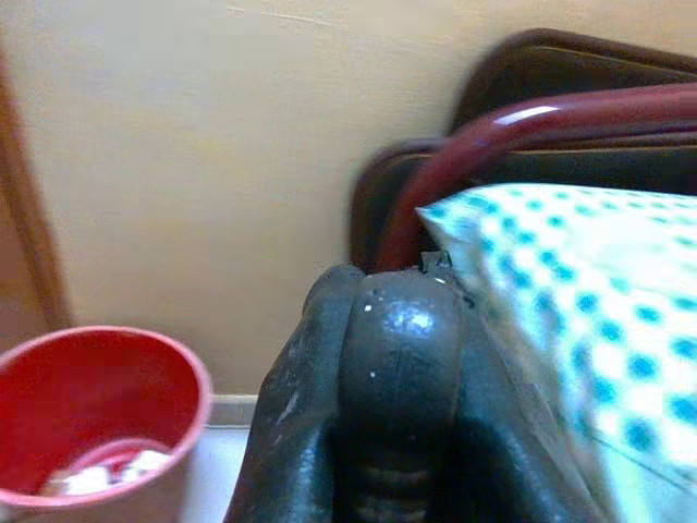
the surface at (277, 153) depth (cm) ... 56.4
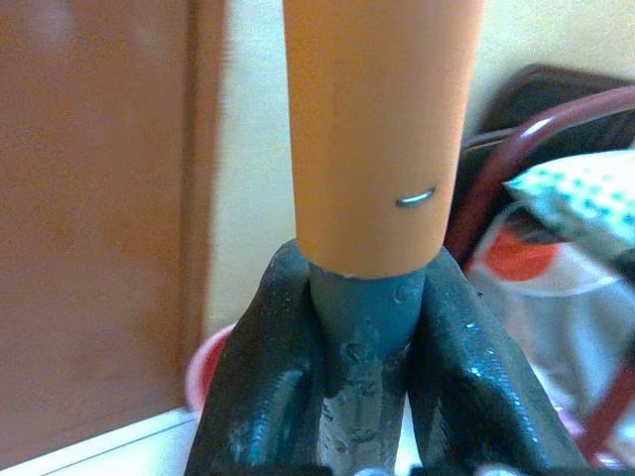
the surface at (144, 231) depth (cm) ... 56.4
